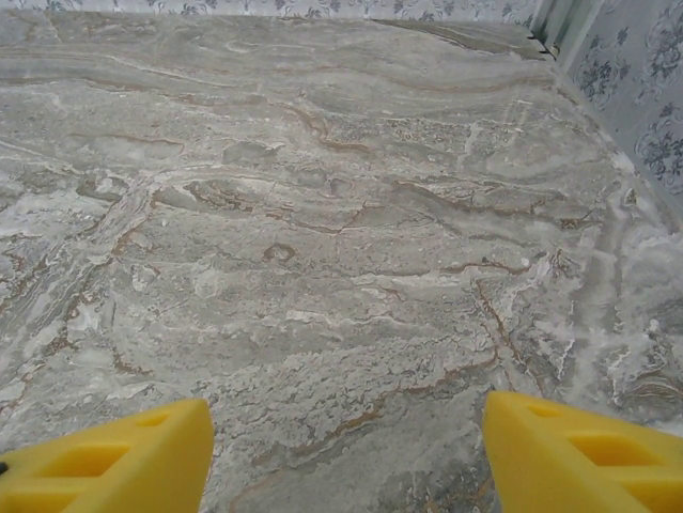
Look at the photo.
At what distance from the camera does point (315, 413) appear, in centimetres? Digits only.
15.8
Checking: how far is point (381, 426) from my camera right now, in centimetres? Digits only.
15.7
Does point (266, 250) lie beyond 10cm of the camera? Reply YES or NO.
YES
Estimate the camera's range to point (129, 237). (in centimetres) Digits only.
20.3
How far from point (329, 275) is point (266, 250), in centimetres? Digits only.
3.4
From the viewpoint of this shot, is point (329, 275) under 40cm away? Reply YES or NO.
YES
